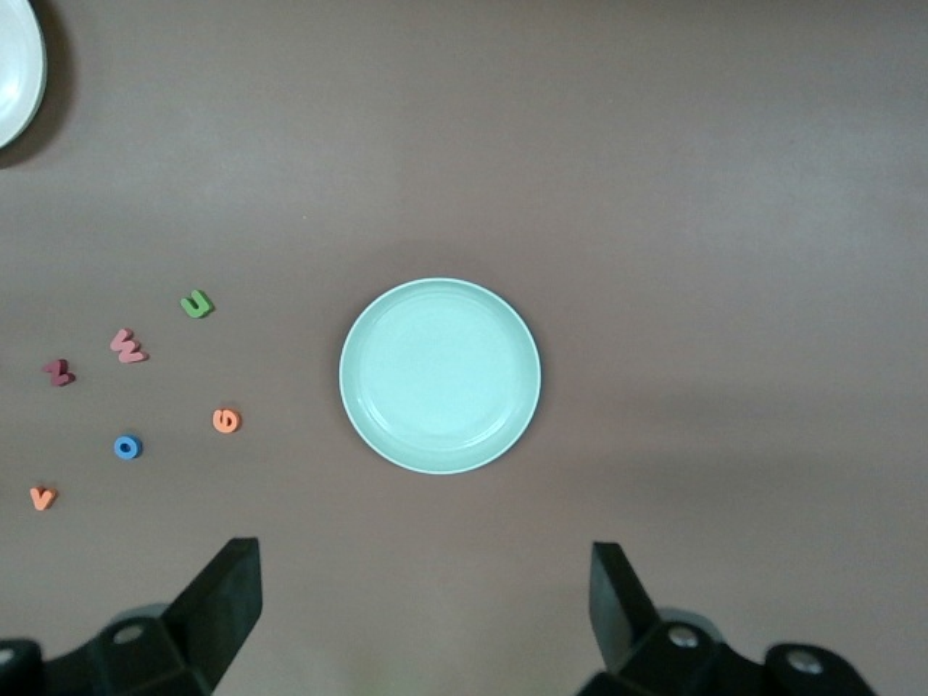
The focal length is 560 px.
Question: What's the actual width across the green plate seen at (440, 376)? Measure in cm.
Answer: ~20.0 cm

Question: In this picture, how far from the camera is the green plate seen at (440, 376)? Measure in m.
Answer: ~0.575 m

